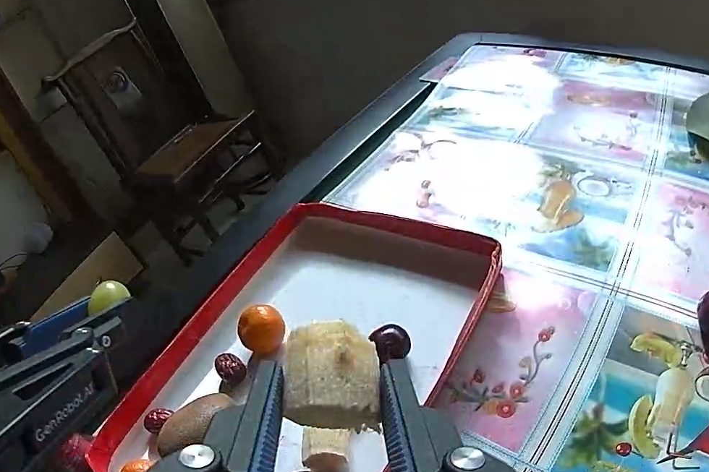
the banana chunk at 331,362 how wide -> 2.4 centimetres
I want to know how far the red-rimmed tray at 363,267 is from the camera. -> 36.5 centimetres
Can you tell me which is farther away, the orange at 259,327 or the banana chunk at 331,362? -> the orange
